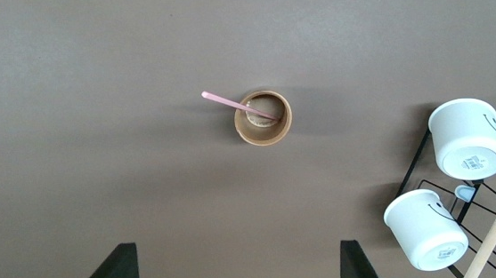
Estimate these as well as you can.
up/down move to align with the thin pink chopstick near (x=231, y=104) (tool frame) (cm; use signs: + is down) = -4.8
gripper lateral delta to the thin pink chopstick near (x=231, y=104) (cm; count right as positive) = -2.8
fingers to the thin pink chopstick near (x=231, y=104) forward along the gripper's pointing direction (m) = 0.298
